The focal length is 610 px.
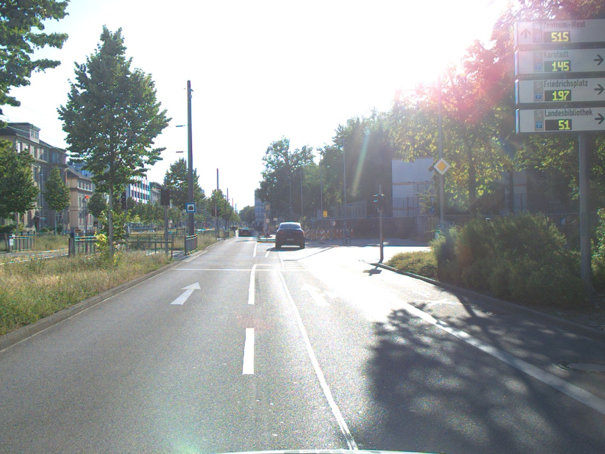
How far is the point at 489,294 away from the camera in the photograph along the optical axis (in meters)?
13.7

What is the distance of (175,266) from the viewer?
2350cm

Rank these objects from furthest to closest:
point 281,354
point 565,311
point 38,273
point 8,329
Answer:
point 38,273 > point 565,311 > point 8,329 > point 281,354

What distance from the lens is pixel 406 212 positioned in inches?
2824

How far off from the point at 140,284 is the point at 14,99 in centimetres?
654

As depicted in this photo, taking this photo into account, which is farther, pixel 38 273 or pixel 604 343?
pixel 38 273

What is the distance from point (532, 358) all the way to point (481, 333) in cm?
193

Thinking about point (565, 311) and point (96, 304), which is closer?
point (565, 311)

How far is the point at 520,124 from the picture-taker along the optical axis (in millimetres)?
12403

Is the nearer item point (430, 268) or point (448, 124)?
point (430, 268)

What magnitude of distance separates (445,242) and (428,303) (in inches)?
223

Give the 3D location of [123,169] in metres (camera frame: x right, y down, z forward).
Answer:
(-5.73, -1.75, 19.51)

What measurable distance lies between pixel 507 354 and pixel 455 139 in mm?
16606

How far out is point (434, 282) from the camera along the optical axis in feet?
56.4

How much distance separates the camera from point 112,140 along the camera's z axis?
19.0m

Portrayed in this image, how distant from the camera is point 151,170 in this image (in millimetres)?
19434

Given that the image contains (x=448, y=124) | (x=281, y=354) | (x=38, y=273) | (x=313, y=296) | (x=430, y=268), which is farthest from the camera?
(x=448, y=124)

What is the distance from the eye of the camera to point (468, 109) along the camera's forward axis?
73.8ft

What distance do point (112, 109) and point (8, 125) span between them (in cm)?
1009

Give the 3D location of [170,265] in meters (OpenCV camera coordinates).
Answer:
(-4.83, 1.36, 22.37)

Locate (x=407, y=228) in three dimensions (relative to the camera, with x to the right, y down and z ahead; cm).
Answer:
(1103, 13, 6415)

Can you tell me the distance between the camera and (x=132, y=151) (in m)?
20.2

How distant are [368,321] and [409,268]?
427 inches
